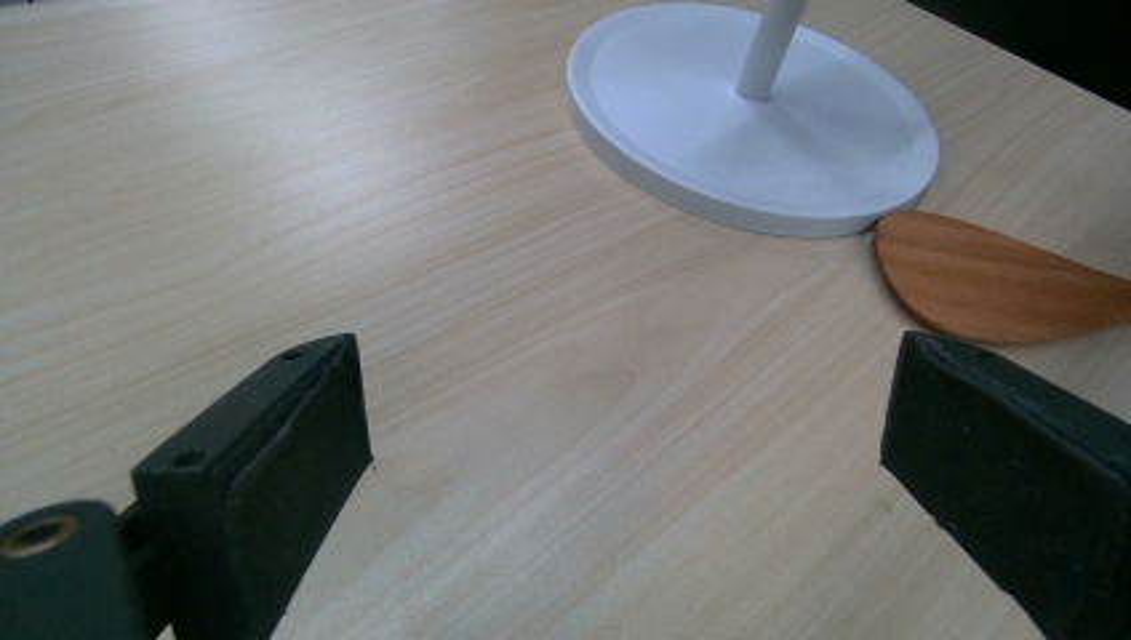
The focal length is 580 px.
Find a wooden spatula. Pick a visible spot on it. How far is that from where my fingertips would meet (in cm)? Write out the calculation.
Where the fingertips would meet: at (618, 353), depth ≈ 11.2 cm
Wooden spatula: at (990, 289), depth ≈ 24.9 cm
Forward = object depth - fingertip depth = 24.9 - 11.2 = 13.7 cm
Right of the fingertips ≈ 17.5 cm
Down from the fingertips ≈ -2.0 cm
Straight-line distance = sqrt(forward^2 + right^2 + down^2) = sqrt(13.7^2 + 17.5^2 + (-2.0)^2) = 22.3 cm
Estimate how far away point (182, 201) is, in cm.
23.4
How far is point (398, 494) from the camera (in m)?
0.172
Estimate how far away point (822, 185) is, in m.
0.274
